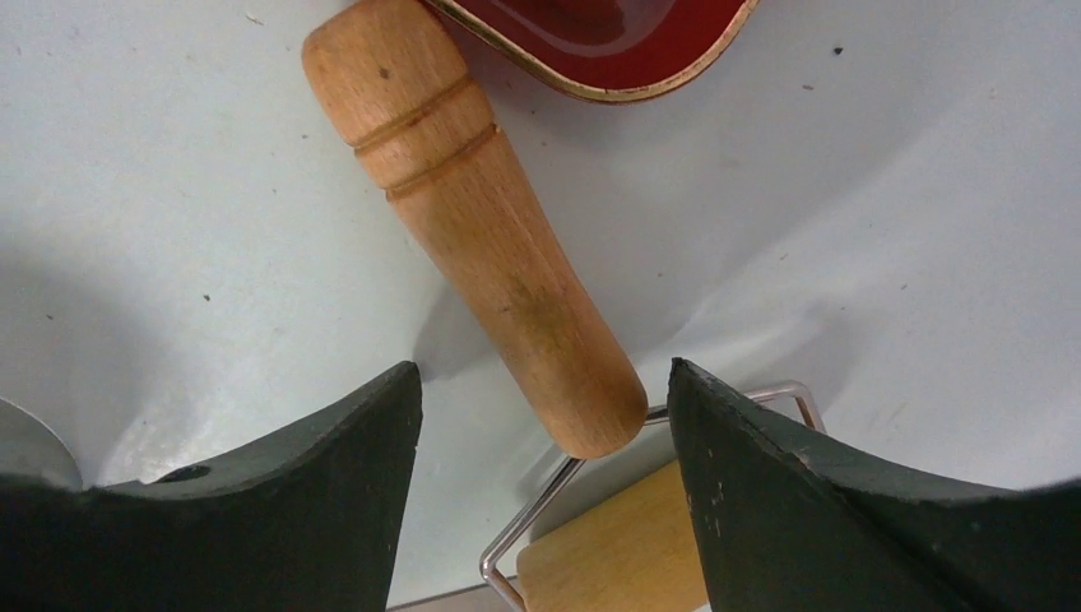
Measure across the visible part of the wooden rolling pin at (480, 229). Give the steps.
Actual size ≈ 2.6 cm
Endpoints: (434, 260), (534, 195)
Size in the image = √((534 - 434)² + (260 - 195)²) = 119 px
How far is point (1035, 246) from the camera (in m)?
0.188
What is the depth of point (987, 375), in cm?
21.1
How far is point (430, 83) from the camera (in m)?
0.102
